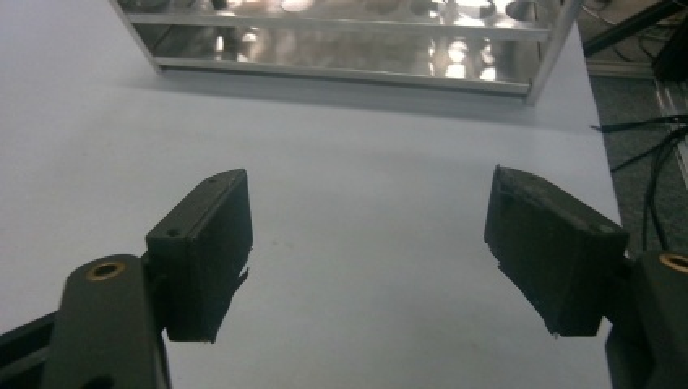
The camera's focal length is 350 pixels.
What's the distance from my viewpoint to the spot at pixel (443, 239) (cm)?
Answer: Maybe 15.2cm.
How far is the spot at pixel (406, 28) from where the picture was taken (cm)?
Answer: About 17.3cm from the camera.
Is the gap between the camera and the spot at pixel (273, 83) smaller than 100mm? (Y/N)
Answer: N
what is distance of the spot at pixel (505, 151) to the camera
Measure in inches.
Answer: I'd say 6.8in.
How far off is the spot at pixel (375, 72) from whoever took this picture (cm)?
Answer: Roughly 19.8cm.
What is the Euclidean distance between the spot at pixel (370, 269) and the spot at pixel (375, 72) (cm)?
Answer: Approximately 11.2cm.
